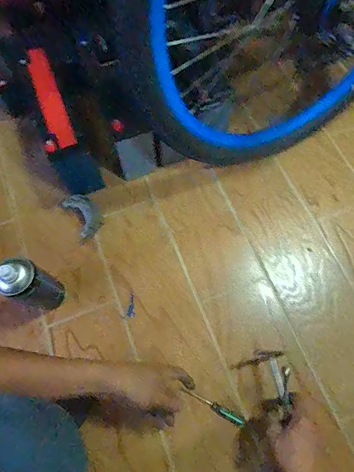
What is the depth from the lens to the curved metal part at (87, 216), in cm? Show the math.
Edge pixels: (68, 196), (92, 237)
Physical span across the line of sight ≈ 10.7 cm
Apparent span = sqrt((92 - 68)^2 + (237 - 196)^2) = 48 px
Focal length ≈ 320 px
Distance = focal length * physical span / apparent span = 320 * 10.7 / 48 = 71.3 cm
